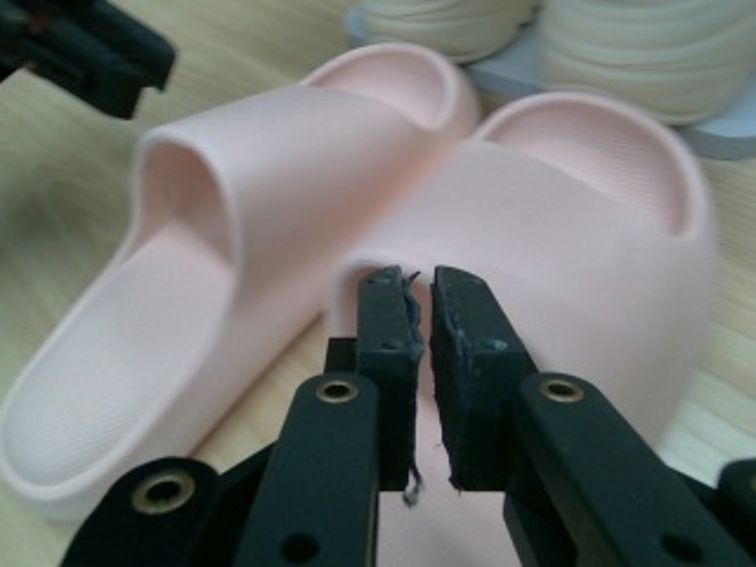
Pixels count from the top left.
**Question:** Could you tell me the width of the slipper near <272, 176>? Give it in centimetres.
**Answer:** 9.5 cm

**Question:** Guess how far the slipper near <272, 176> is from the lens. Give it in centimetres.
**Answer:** 17.1 cm

